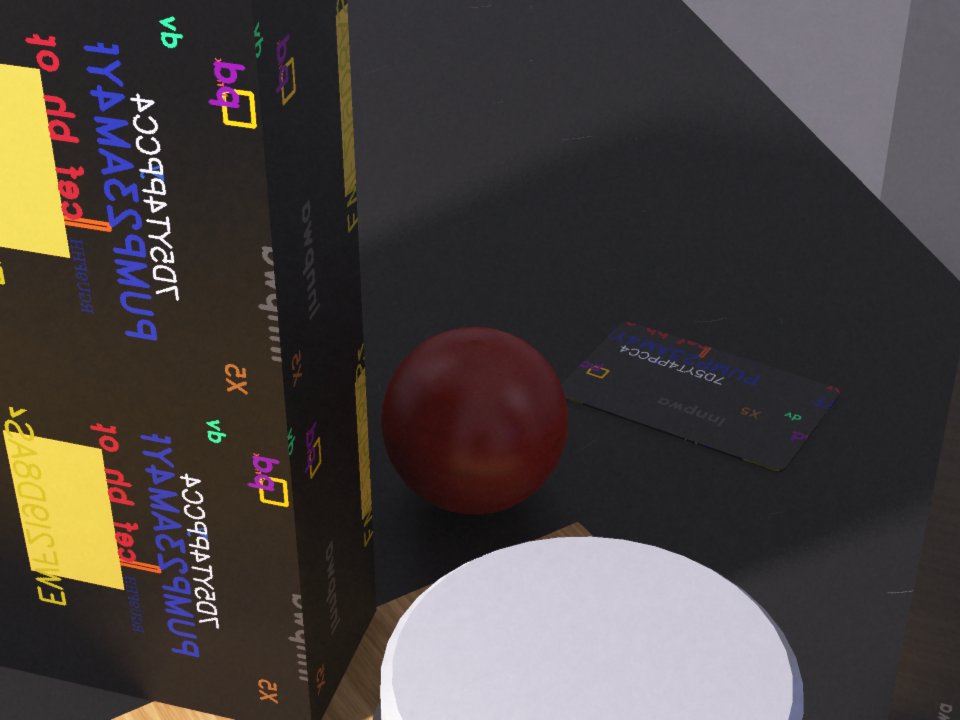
the ball at 474,420 width across (m) = 0.057
the ball at 474,420 depth (from camera) (m) = 0.497
